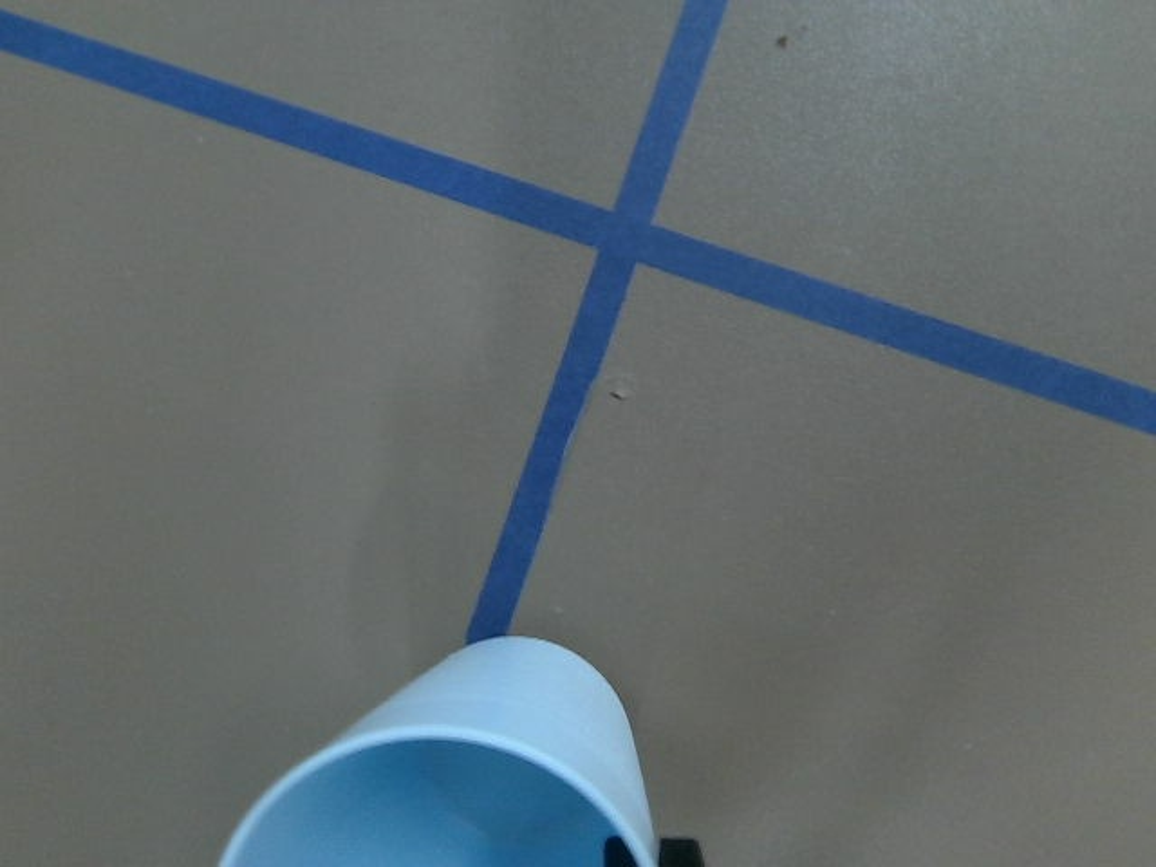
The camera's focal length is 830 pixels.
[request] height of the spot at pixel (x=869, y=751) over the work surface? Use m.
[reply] 0.000m.
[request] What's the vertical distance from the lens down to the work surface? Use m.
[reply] 0.210m.
